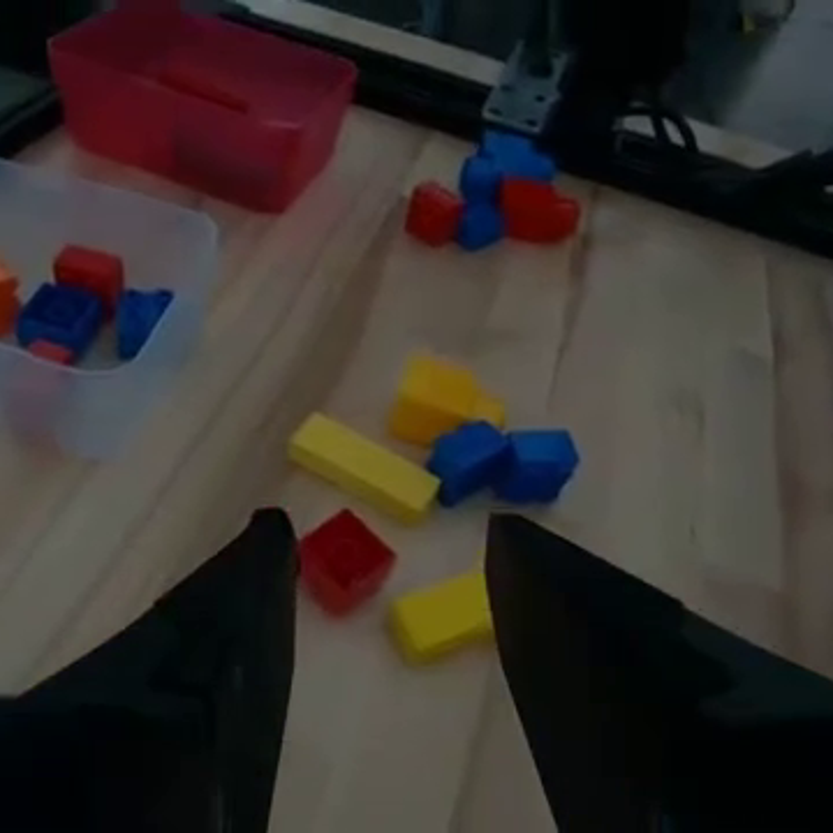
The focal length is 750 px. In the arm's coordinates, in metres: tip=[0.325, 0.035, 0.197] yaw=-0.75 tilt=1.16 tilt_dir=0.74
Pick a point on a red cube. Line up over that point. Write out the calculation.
Red cube: at (345, 558)
Going straight down, the gripper lands: below the picture
Offset right in the picture ~ 0.023 m
Offset up in the picture ~ 0.121 m
Picture right, in the arm's axes = (cos(yaw), sin(yaw)) = (cos(-0.75), sin(-0.75)) = (0.732, -0.682)
Picture up, in the arm's axes = (-sin(yaw), cos(yaw)) = (0.682, 0.732)
Move = offset right * picture right + offset up * picture up = 0.023 * (0.732, -0.682) + 0.121 * (0.682, 0.732) = (0.099, 0.073) m
Target = tip + move = (0.325, 0.035) + (0.099, 0.073) = (0.424, 0.108) m
Length of the move = sqrt(0.099**2 + 0.073**2) = 0.123 m
Lined up before the move (within 0.02 m)? 0.123 >= 0.02, so no
